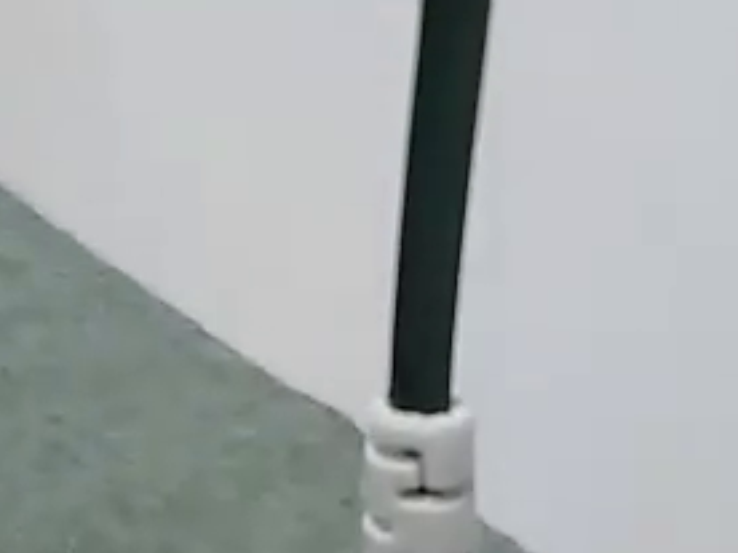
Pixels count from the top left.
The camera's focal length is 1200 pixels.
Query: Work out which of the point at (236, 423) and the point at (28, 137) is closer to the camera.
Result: The point at (236, 423)
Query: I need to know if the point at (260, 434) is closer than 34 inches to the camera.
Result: Yes
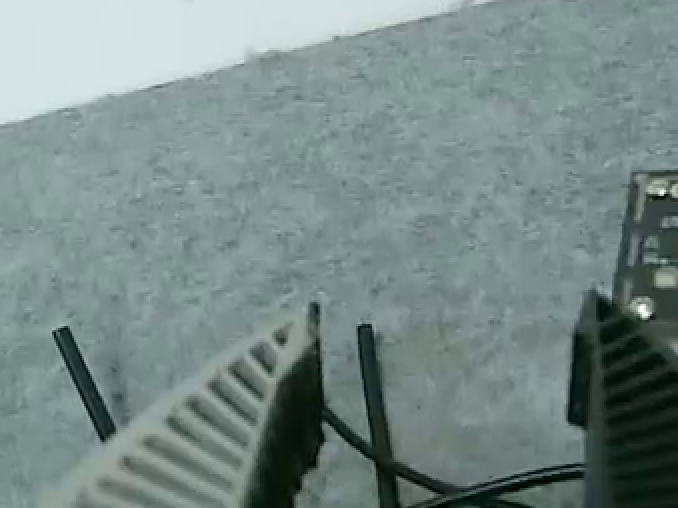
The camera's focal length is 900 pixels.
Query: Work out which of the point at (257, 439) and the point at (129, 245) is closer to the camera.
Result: The point at (257, 439)
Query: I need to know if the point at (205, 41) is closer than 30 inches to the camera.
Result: Yes
